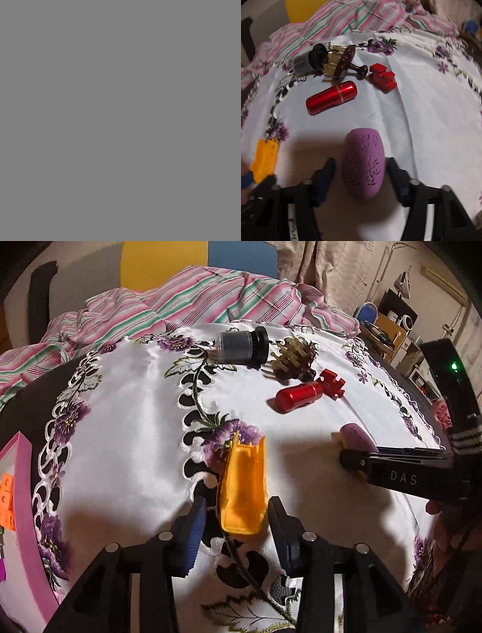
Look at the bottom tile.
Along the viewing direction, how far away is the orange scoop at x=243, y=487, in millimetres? Somewhere near 127 mm.
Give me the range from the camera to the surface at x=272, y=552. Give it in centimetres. 11.2 cm or so.
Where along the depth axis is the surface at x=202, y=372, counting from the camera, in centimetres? It's roughly 21.0 cm from the lens.
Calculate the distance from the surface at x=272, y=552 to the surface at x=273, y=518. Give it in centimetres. Around 3.4 cm.
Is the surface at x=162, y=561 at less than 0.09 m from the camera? yes
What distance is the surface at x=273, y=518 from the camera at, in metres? It's about 0.100 m away.
